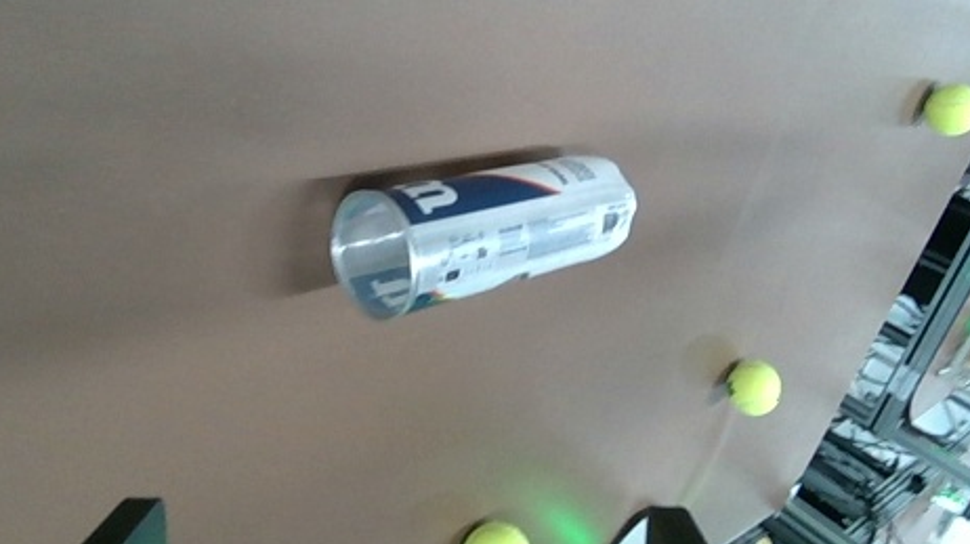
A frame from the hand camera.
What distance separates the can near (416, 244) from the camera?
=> Close to 43.6 centimeters.
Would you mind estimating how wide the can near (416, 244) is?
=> 6.8 centimeters
